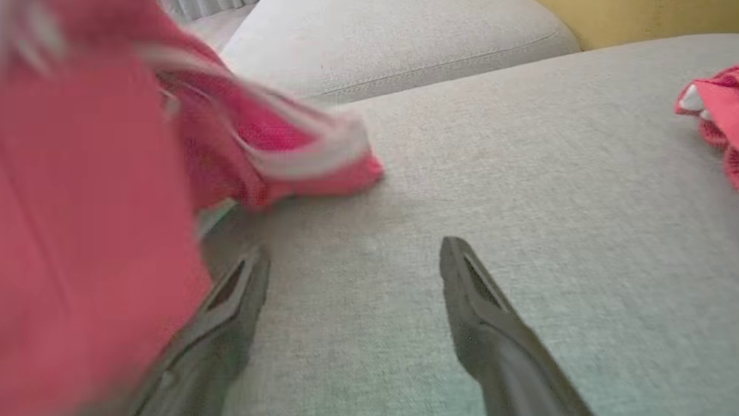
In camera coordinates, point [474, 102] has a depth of 31.4cm.
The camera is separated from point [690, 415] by 12.7cm.
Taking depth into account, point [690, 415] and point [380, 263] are 12.0cm apart.
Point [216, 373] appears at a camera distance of 7.6cm.
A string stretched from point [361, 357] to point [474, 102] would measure 21.8cm.
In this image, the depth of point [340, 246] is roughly 21.0cm.
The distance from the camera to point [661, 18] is 45.9cm.
